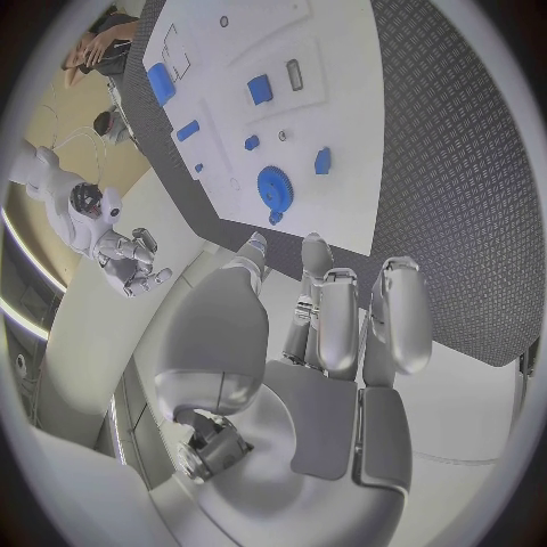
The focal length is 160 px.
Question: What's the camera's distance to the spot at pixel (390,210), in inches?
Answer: 5.8 in

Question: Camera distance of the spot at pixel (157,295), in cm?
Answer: 107.1 cm

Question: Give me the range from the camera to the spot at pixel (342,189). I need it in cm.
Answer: 16.6 cm

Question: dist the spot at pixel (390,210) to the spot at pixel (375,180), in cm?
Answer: 3.6 cm

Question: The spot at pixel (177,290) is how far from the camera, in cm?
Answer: 122.7 cm

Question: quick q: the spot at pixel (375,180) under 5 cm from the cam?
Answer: nope

